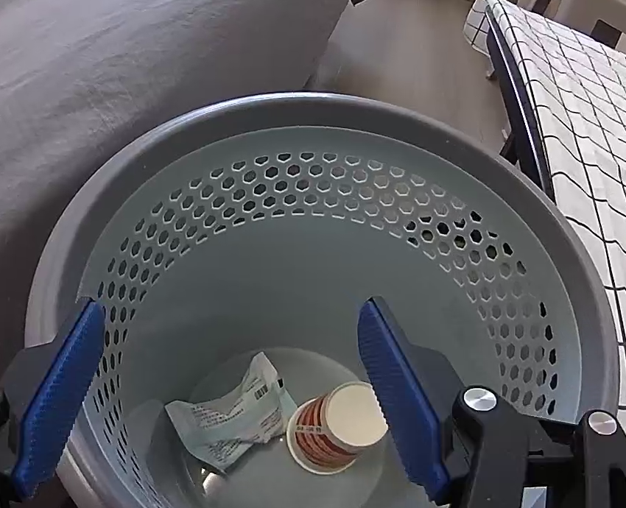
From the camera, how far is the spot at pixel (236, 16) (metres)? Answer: About 0.359 metres from the camera.
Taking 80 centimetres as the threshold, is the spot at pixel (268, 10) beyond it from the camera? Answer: no
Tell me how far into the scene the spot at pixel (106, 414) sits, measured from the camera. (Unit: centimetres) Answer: I'd estimate 17.5 centimetres.
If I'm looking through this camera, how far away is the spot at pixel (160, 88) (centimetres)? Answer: The spot at pixel (160, 88) sits about 27.6 centimetres away.
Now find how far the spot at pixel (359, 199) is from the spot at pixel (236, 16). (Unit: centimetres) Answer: Close to 20.5 centimetres.
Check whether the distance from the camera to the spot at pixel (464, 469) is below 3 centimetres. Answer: no
